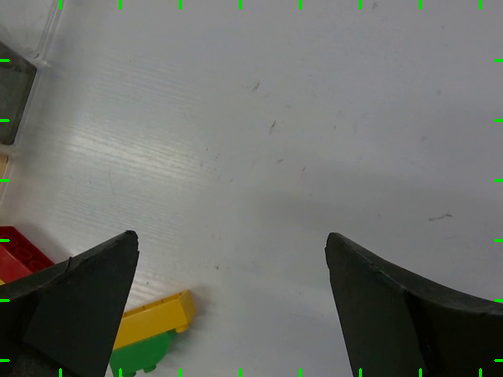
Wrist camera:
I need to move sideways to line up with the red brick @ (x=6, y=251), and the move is 0.172 m to the left.
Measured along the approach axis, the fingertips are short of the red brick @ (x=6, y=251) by 0.043 m.
